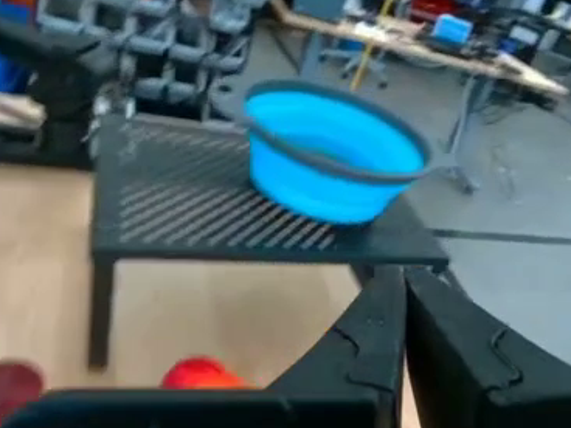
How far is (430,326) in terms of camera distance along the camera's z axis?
78mm

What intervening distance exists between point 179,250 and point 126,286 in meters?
0.171

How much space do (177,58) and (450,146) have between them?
6.042 ft

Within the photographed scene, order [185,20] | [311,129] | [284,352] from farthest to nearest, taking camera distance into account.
1. [185,20]
2. [311,129]
3. [284,352]

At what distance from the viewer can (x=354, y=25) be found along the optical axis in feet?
7.920

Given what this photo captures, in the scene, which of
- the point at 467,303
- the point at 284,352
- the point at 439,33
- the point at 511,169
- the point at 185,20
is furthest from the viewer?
the point at 511,169

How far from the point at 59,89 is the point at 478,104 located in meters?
2.786

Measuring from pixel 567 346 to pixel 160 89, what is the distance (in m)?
2.108

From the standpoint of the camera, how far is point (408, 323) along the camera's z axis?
0.084 meters

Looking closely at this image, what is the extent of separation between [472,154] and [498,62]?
1.032 m

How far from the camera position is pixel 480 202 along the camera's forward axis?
2.963 metres

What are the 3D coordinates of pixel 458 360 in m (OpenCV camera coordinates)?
(0.023, 0.019, 0.064)

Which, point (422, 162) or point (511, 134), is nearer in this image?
point (422, 162)

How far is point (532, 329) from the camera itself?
2060mm

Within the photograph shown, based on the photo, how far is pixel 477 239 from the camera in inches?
101.45

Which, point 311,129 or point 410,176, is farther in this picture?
point 311,129

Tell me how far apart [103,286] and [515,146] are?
424.0cm

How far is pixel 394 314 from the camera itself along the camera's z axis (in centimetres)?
7.8

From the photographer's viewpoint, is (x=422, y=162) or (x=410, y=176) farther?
(x=422, y=162)

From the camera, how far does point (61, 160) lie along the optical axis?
2.171 ft

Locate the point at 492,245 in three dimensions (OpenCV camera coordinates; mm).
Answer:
(1113, 173, 2575)

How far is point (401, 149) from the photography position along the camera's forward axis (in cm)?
52.2

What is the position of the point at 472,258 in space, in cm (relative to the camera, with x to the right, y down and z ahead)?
(94.0, 22.4, 242.3)
